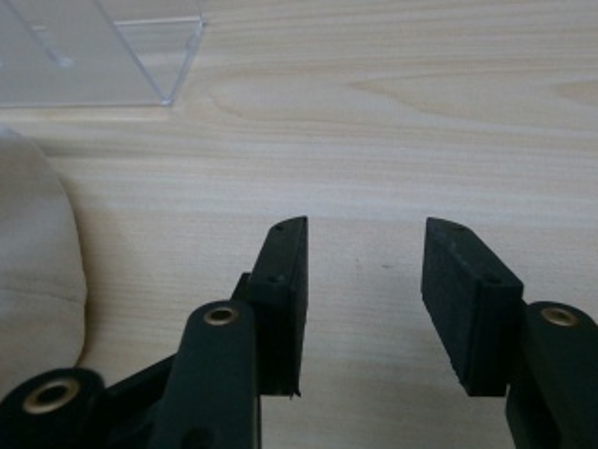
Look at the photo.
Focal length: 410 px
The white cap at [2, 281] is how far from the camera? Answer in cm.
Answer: Its depth is about 12.0 cm.
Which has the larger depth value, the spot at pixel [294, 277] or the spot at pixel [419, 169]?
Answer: Farther: the spot at pixel [419, 169]
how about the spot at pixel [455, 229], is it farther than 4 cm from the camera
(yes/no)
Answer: Yes.
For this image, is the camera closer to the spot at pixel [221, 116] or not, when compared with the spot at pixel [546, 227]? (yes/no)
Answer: No.
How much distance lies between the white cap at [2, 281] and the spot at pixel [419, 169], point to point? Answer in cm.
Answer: Estimated: 14.0 cm.
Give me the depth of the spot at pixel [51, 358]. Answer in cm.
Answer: Approximately 13.4 cm.
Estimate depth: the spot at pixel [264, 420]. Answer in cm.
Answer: Estimated at 12.6 cm.
